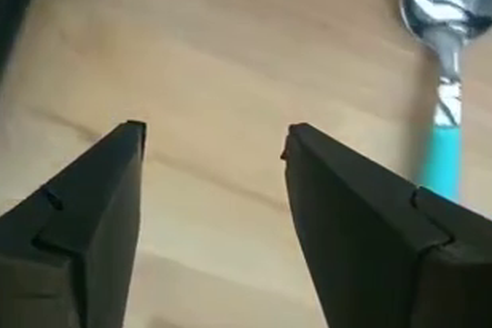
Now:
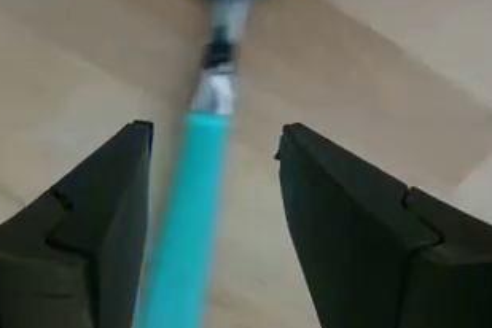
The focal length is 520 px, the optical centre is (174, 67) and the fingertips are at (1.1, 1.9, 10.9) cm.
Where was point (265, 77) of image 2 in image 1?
[479, 98]
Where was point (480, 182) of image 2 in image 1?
out of view
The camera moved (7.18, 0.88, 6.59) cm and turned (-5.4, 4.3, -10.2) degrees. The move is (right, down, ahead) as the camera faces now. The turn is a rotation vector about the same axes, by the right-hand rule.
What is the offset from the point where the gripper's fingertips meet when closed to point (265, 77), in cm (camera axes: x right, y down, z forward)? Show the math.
Match in image 1: (479, 98)
Lens distortion: small
Without the rotation = (479, 98) rotated by (5.4, -4.3, 10.2) degrees = (422, 97)
Disparity in x = 422 - 265 = 157 px
Pixels from centre = 422 - 174 = 248 px
Depth = (focal length · move right - pixels from centre · move ahead) / disparity = (520 · 7.18 - 248 · 6.59) / 157 = (3733.6 - 1634.32) / 157 = 2099.28 / 157 = 13.4 cm
Right of the camera = (x - centre x) · depth / focal length = (265 - 174) · 13.4 / 520 = 2.3 cm
Down from the camera = (y - centre y) · depth / focal length = (77 - 67) · 13.4 / 520 = 0.3 cm
From the fingertips = (right, down, depth) - fingertips = (2.3, 0.3, 13.4) - (1.1, 1.9, 10.9) = (1.2, -1.6, 2.5) cm
Between the fingers? no
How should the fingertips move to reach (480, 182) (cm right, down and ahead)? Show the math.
Match in image 1: out of view, so can't triangulate
Depth by eye ≈ 14.3 cm
Right of the camera = (x - centre x) · depth / focal length = (480 - 174) · 14.3 / 520 = 8.4 cm
Down from the camera = (y - centre y) · depth / focal length = (182 - 67) · 14.3 / 520 = 3.2 cm
From the fingertips = (right, down, depth) - fingertips = (8.4, 3.2, 14.3) - (1.1, 1.9, 10.9) = (7.3, 1.3, 3.4) cm
Between the fingers? no
